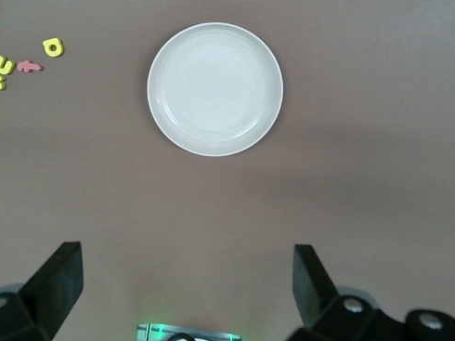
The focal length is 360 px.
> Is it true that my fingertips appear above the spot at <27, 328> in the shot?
yes
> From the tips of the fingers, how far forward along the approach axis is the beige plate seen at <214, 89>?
39.0 cm
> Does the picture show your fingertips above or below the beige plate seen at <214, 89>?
below
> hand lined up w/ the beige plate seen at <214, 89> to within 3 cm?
no
